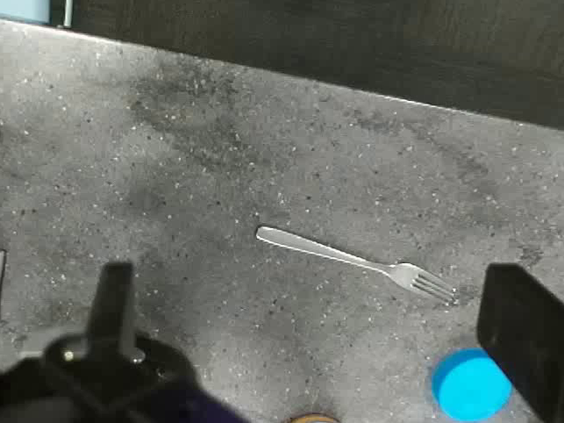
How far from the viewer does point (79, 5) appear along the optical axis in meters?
1.241

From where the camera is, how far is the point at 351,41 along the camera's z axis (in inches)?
54.99

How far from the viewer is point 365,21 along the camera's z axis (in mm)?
1389

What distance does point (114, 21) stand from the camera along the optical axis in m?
1.267

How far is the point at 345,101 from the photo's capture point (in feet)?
1.814

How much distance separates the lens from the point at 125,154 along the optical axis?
52.6cm

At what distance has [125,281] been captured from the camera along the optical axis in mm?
142

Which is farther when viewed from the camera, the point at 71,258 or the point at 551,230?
the point at 551,230

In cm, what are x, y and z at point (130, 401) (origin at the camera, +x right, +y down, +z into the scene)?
(-2.2, 2.8, 9.1)

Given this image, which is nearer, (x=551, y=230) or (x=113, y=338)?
(x=113, y=338)

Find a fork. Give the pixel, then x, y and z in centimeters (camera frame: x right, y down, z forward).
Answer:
(354, 258), at (6.4, 4.3, 60.2)

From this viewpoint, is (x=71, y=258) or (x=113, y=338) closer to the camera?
(x=113, y=338)

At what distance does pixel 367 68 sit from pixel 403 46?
0.289 feet

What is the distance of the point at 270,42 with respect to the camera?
135.8 cm

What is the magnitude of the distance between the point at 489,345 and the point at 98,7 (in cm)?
124.4

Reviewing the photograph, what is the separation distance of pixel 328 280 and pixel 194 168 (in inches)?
6.53

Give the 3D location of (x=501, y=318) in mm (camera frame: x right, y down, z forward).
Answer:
(50, 25, 159)

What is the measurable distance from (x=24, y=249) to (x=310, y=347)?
0.283 metres
